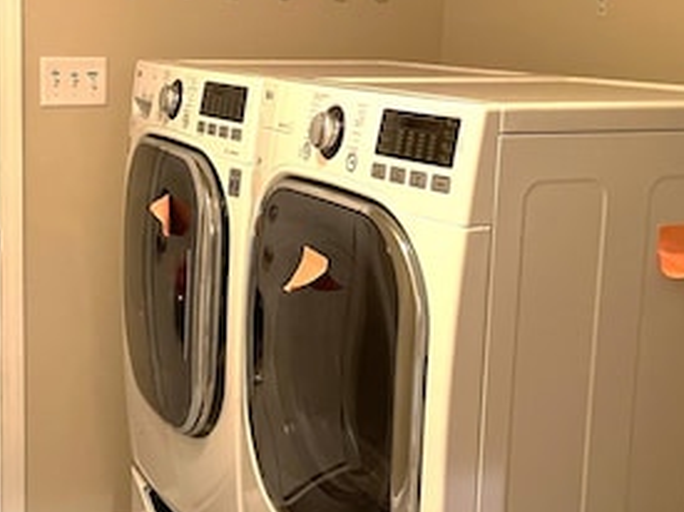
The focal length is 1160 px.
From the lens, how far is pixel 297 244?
180cm

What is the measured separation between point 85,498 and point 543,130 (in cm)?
187

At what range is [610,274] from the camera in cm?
157

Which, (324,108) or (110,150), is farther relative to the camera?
(110,150)

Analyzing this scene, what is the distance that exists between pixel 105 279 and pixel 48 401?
0.33 meters

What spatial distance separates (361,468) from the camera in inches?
65.6

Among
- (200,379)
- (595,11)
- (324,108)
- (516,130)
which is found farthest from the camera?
(595,11)

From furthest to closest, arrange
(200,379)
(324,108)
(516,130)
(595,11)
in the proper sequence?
(595,11) > (200,379) > (324,108) > (516,130)

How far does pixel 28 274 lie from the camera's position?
2.74m

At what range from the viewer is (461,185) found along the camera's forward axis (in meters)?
1.45

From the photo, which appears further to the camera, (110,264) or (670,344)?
(110,264)

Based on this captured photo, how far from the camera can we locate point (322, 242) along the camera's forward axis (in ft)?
5.65

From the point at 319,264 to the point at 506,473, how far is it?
401 mm

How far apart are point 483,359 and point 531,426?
13 centimetres

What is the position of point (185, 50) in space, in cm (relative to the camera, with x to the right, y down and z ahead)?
(-38, -50, 280)

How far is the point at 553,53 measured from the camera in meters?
2.70

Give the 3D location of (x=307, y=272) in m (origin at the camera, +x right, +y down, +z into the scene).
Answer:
(-0.05, 0.02, 1.75)

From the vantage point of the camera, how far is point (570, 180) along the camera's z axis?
4.98 ft

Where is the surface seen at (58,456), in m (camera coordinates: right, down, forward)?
(-0.71, 0.50, 2.87)

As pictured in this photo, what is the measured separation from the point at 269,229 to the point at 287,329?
164 mm

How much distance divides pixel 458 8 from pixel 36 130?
1133 millimetres

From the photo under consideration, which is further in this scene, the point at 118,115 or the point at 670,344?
the point at 118,115

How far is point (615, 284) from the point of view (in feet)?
5.19
